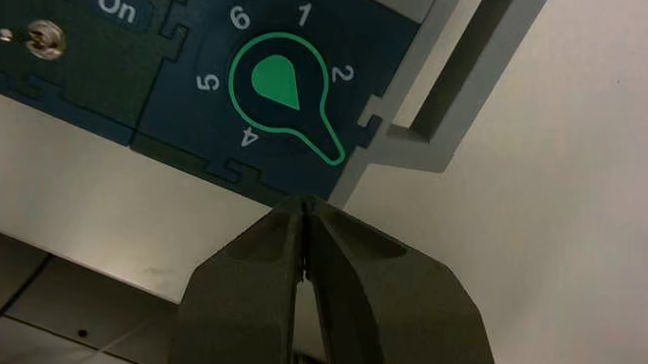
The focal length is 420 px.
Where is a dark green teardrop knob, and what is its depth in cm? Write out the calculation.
Position in the image: (274, 89)
Edge pixels: (238, 113), (327, 93)
Apparent span = √((327 − 238)² + (113 − 93)²) = 91 px
Real span ≈ 3.9 cm
Distance from the camera = focal length × real span ÷ apparent span = 420 × 3.9 ÷ 91 = 18.0 cm
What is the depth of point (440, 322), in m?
0.070
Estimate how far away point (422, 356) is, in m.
0.069
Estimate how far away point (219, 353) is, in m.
0.069
